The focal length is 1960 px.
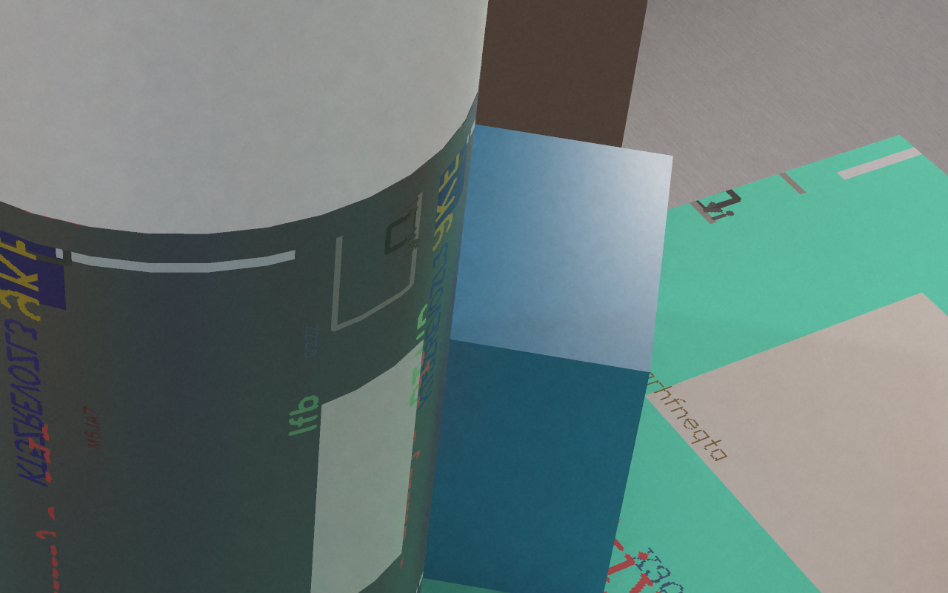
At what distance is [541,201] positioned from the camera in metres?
0.370

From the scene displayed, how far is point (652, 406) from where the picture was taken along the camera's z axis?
1.385ft

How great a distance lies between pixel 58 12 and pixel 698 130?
1856 millimetres

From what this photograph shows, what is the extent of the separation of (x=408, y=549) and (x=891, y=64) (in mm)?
1950

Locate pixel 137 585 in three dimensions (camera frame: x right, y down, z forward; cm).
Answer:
(-4.4, 3.8, 25.8)

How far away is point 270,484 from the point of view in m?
0.249

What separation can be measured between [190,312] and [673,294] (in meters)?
0.237

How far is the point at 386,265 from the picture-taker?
237mm

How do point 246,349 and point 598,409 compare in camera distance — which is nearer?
point 246,349

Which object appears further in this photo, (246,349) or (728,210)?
(728,210)

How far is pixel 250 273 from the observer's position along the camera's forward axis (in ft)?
0.737

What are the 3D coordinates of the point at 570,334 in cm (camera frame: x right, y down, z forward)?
(1.7, 0.7, 34.3)

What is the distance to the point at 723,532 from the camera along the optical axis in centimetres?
39.7

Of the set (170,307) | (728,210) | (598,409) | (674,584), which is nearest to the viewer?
(170,307)

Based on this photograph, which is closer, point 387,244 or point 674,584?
point 387,244

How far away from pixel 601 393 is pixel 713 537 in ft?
0.220

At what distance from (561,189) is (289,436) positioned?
139mm

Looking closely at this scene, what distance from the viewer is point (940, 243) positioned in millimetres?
474

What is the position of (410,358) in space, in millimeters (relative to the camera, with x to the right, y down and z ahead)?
(-8, 8, 254)

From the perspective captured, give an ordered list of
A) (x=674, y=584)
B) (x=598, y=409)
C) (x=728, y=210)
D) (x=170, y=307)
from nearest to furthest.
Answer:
(x=170, y=307), (x=598, y=409), (x=674, y=584), (x=728, y=210)

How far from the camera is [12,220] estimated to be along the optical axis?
0.221 meters

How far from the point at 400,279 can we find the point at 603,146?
0.150 m

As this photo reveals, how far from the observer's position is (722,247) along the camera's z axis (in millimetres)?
465
